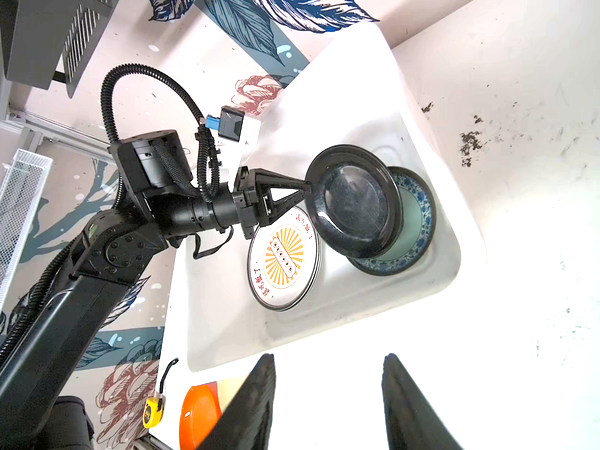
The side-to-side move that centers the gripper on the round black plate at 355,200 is 4.0 cm right.
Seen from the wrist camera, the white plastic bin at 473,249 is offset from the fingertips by 10.3 cm right.
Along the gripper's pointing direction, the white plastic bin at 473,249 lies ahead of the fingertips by 8.7 cm.
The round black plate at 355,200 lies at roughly 34.0 cm from the camera.
